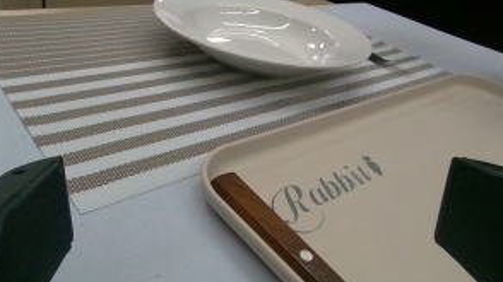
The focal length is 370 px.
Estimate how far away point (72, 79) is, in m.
0.284
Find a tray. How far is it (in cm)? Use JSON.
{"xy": [399, 130], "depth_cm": 29.4}
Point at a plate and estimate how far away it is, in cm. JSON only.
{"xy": [262, 28], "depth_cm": 42.6}
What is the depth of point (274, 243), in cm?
16.6
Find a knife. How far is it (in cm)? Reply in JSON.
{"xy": [296, 255], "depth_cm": 16.0}
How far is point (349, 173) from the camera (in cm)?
23.8
